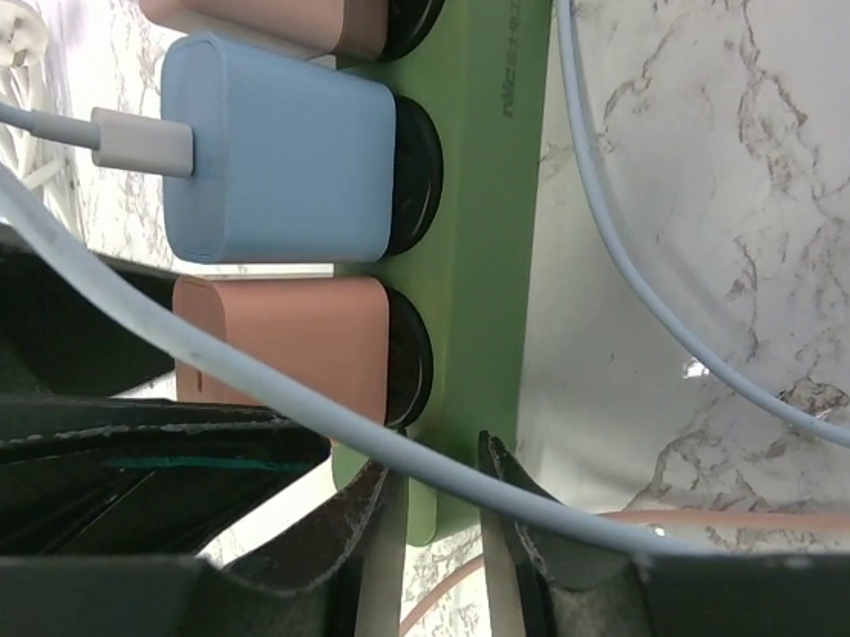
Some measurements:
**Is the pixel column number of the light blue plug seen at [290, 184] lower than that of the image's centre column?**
yes

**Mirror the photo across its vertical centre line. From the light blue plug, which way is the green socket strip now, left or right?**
left

